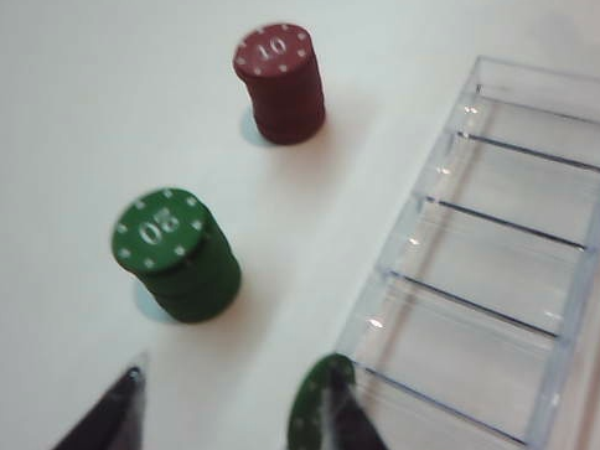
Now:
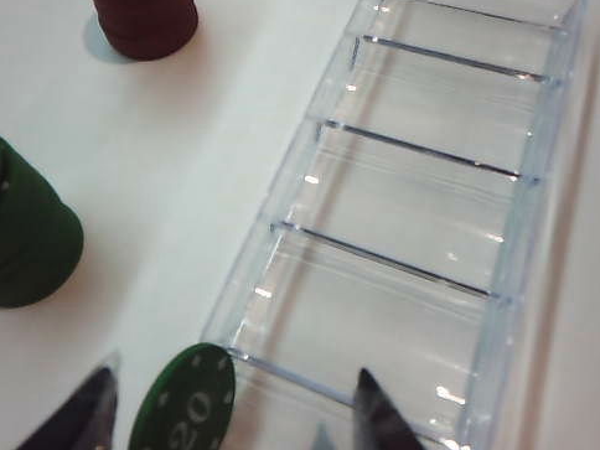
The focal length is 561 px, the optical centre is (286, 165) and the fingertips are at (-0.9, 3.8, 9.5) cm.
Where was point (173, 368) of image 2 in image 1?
[319, 365]
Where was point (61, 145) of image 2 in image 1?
[224, 207]
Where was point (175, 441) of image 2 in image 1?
[316, 420]
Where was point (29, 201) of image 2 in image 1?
[216, 248]
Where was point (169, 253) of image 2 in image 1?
[304, 290]
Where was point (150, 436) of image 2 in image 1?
[303, 411]
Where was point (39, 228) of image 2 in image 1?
[220, 266]
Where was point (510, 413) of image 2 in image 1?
[567, 428]
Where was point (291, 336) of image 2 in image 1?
[398, 357]
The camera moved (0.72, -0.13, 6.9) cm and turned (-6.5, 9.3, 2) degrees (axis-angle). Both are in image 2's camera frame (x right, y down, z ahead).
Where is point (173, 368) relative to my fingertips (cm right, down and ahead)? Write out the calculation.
Same point in image 1: (319, 365)
Lens distortion: small
Corrected for the turn = (319, 365) rotated by (6.5, -9.3, -2) degrees = (234, 296)
Parallax in y = 296 - 368 = -72 px
Pixels from centre = 296 - 165 = 131 px
Depth = (focal length · move down - pixels from centre · move ahead) / parallax = (561 · (-0.13) - 131 · 6.9) / (-72) = (-72.93 - 903.9) / (-72) = -976.83 / (-72) = 13.6 cm
Right of the camera = (x - centre x) · depth / focal length = (173 - 286) · 13.6 / 561 = -2.7 cm
Down from the camera = (y - centre y) · depth / focal length = (368 - 165) · 13.6 / 561 = 4.9 cm
From the fingertips = (right, down, depth) - fingertips = (-2.7, 4.9, 13.6) - (-0.9, 3.8, 9.5) = (-1.8, 1.1, 4.1) cm
Between the fingers? no
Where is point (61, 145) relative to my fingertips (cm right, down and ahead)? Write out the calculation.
Same point in image 1: (224, 207)
Lens distortion: small
Corrected for the turn = (224, 207) rotated by (6.5, -9.3, -2) degrees = (130, 147)
Parallax in x = 130 - 61 = 69 px
Pixels from centre = 130 - 286 = -156 px
Depth = (focal length · move right - pixels from centre · move ahead) / parallax = (561 · 0.72 - (-156) · 6.9) / 69 = (403.92 - (-1076.4)) / 69 = 1480.32 / 69 = 21.5 cm
Right of the camera = (x - centre x) · depth / focal length = (61 - 286) · 21.5 / 561 = -8.6 cm
Down from the camera = (y - centre y) · depth / focal length = (145 - 165) · 21.5 / 561 = -0.8 cm
From the fingertips = (right, down, depth) - fingertips = (-8.6, -0.8, 21.5) - (-0.9, 3.8, 9.5) = (-7.7, -4.6, 12.0) cm
Between the fingers? no
